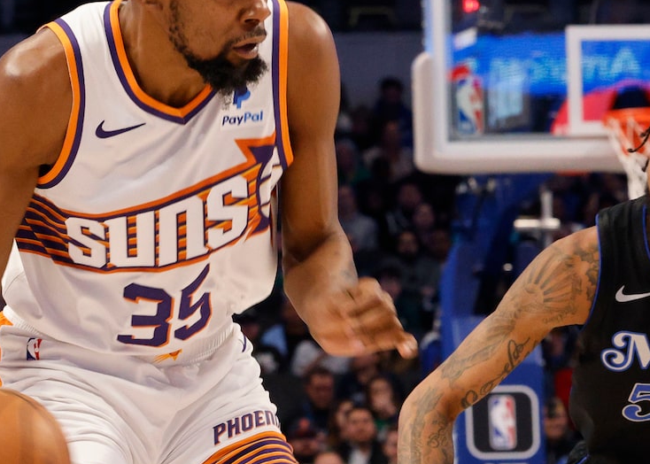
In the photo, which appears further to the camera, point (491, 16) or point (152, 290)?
point (491, 16)

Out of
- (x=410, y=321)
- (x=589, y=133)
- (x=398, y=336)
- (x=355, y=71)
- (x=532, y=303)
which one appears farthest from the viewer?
(x=355, y=71)

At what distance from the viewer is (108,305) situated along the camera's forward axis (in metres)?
7.28

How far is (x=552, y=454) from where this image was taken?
2028cm

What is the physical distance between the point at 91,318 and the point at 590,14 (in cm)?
930

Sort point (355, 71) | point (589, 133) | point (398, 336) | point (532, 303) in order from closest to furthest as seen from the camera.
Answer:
1. point (398, 336)
2. point (532, 303)
3. point (589, 133)
4. point (355, 71)

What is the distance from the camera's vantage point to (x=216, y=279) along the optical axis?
24.3 feet

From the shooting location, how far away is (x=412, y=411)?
818 cm

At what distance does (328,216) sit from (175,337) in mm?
492

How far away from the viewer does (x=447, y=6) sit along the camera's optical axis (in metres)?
15.8

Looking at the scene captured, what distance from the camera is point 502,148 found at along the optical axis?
50.4ft

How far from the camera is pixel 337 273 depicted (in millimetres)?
7175

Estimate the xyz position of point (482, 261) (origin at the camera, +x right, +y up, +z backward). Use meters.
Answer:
(0.87, -0.16, -17.68)

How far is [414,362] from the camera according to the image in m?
22.9

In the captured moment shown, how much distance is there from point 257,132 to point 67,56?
1.66ft

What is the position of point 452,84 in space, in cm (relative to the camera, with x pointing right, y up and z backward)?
(62, 72, -1561)

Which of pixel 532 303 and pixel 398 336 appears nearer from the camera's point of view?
pixel 398 336

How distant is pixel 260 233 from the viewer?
7505mm

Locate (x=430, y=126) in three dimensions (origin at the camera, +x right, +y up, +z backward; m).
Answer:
(0.51, 0.51, -15.31)

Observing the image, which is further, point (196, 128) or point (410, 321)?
point (410, 321)

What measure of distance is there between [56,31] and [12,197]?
1.35 feet

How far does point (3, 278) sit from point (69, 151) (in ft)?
1.83

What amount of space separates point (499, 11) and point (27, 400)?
9.62 metres
